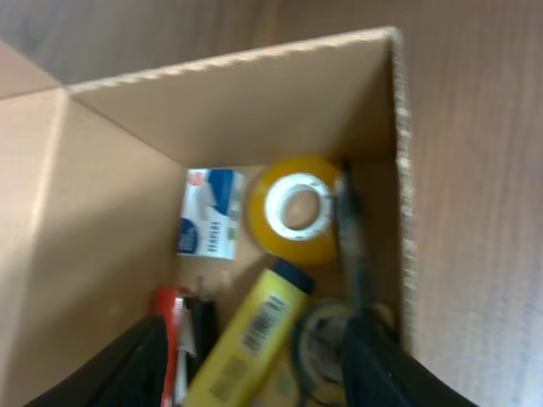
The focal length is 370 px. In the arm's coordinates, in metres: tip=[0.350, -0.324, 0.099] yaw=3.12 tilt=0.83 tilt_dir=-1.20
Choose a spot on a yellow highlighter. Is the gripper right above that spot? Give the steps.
Yellow highlighter: at (234, 369)
Spot straight below the gripper: (313, 327)
Error right in the image ≈ -0.030 m
Error up in the image ≈ -0.017 m
Image right, in the arm's axes = (cos(yaw), sin(yaw)) = (cos(3.12), sin(3.12)) = (-1.000, 0.022)
Image up, in the arm's axes = (-sin(yaw), cos(yaw)) = (-0.022, -1.000)
Move = error right × image right + error up × image up = -0.030 × (-1.000, 0.022) + (-0.017) × (-0.022, -1.000) = (0.030, 0.016) m
Target = tip + move = (0.350, -0.324) + (0.030, 0.016) = (0.380, -0.308) m
Length of the move = √(0.030² + 0.016²) = 0.034 m
Lined up (within 0.02 m)? 0.034 ≥ 0.02, so no
